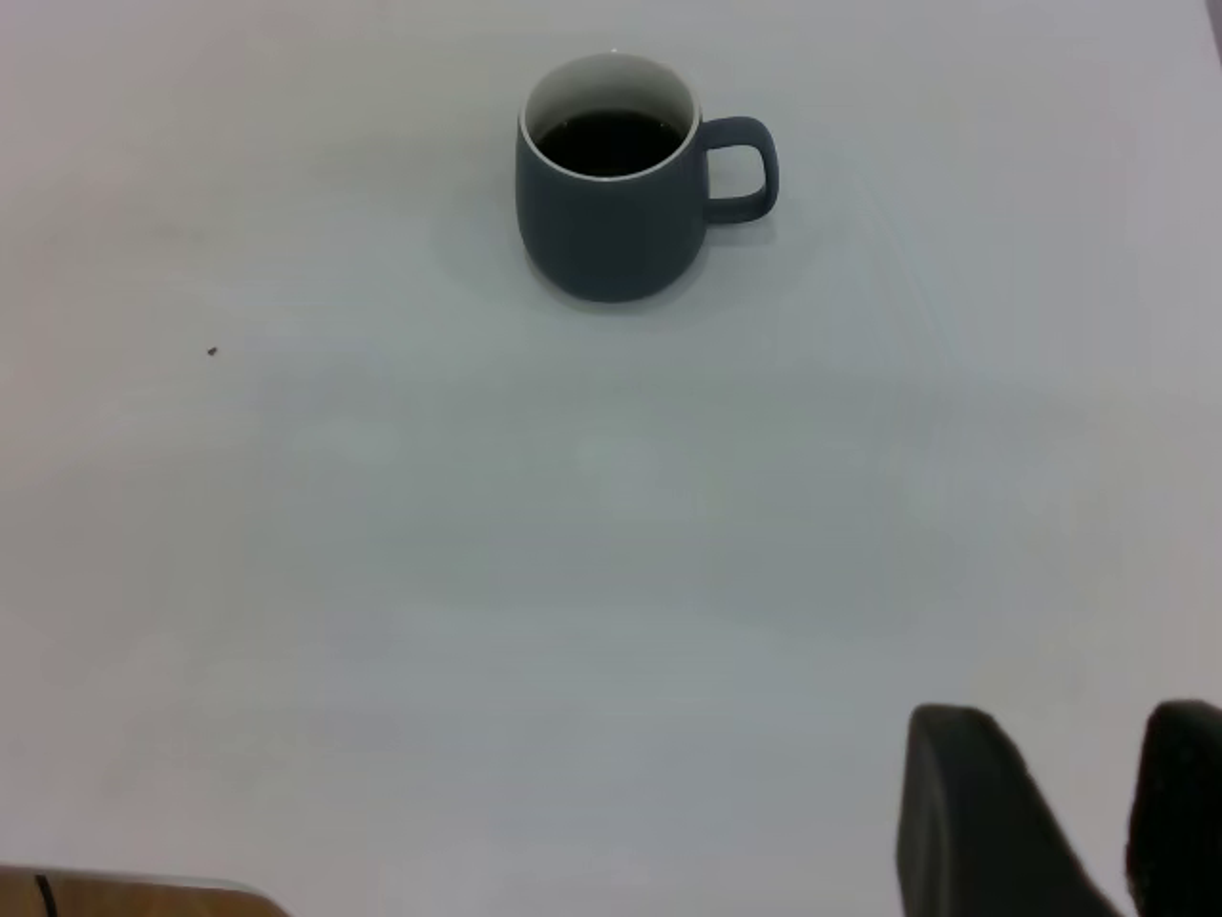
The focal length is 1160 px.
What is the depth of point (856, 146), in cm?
63.0
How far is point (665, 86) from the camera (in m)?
0.548
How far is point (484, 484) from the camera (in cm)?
53.1
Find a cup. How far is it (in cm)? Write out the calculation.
Position in the image: (608, 222)
Edge pixels: (647, 60), (647, 297)
Apparent span = 297 - 60 = 237 px
Real span ≈ 11.1 cm
Depth = focal length · real span / apparent span = 1160 · 11.1 / 237 = 54.3 cm
